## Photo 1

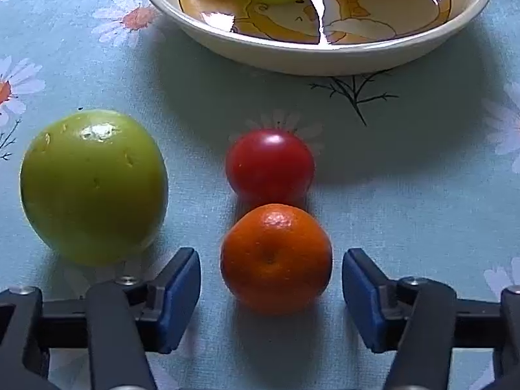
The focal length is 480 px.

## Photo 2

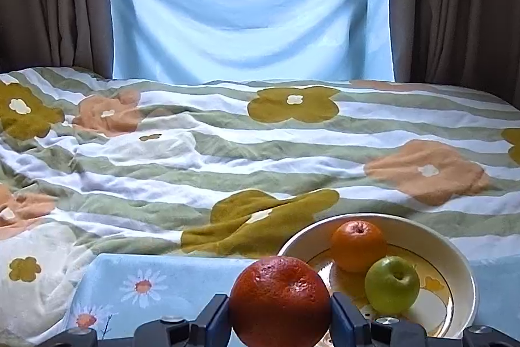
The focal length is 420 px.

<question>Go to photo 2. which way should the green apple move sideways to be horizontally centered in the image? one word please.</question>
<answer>Left.</answer>
